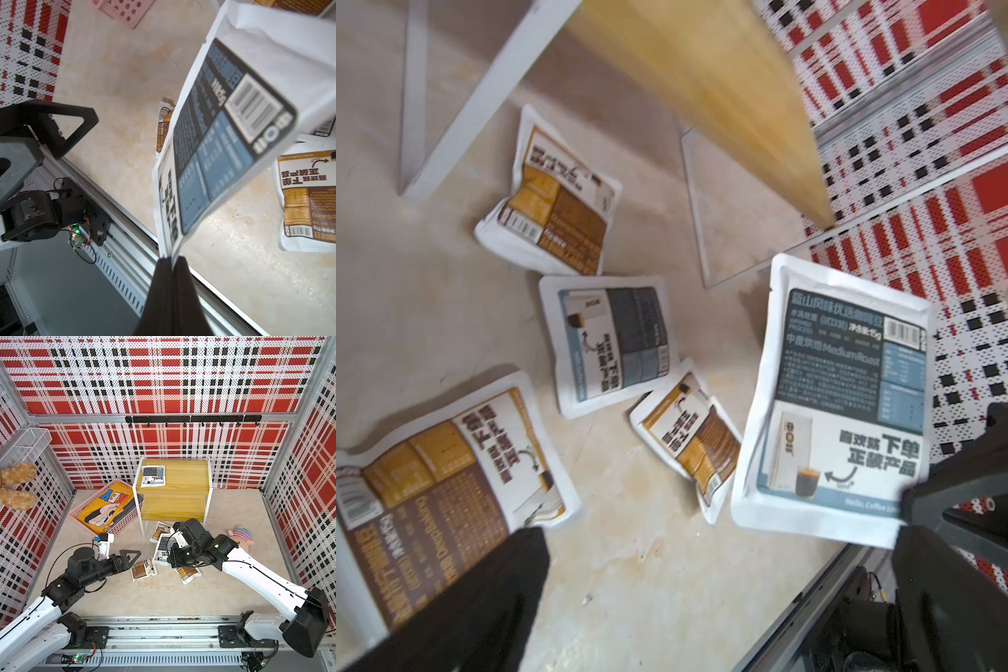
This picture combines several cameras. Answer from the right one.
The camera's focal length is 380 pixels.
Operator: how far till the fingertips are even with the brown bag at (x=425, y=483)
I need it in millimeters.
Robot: Something like 69 mm.
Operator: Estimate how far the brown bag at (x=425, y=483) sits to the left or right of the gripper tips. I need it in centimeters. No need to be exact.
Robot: Should be 14 cm left.
